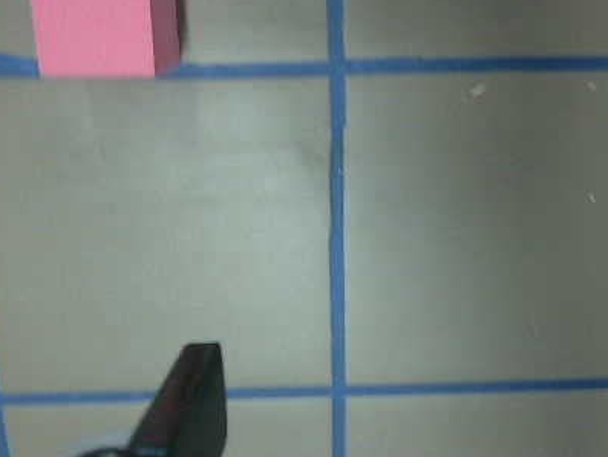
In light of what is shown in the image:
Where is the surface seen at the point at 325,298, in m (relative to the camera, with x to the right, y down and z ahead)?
(0.015, 0.047, 0.491)

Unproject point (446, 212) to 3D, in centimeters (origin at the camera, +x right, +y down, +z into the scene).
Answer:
(9.3, -1.0, 46.3)

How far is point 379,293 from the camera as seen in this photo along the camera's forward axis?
0.488 metres

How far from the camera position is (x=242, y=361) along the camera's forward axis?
1.681 ft

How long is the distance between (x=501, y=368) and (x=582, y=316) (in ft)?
0.224

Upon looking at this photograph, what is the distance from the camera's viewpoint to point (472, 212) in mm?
462

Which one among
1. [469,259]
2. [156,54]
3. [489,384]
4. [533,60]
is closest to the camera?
[156,54]

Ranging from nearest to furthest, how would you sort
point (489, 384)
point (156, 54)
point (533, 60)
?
1. point (156, 54)
2. point (533, 60)
3. point (489, 384)

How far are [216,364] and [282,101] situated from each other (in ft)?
1.043

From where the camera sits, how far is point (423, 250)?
0.474 metres

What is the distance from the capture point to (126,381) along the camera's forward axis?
522 mm

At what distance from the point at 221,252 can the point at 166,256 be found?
0.118 feet

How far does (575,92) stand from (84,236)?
0.326 m

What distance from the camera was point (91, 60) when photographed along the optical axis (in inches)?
14.86

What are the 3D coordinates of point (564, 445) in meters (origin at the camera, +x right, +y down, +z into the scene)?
(0.194, 0.162, 0.529)

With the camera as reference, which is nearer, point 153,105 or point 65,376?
point 153,105

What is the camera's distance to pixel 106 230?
1.571ft

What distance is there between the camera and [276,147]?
45.2 centimetres

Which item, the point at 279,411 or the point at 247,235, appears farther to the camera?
the point at 279,411

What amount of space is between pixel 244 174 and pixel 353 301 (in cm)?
11.4

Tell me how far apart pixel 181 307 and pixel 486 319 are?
20.8cm

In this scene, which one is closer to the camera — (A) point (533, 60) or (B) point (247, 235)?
(A) point (533, 60)

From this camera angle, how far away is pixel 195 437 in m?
0.126
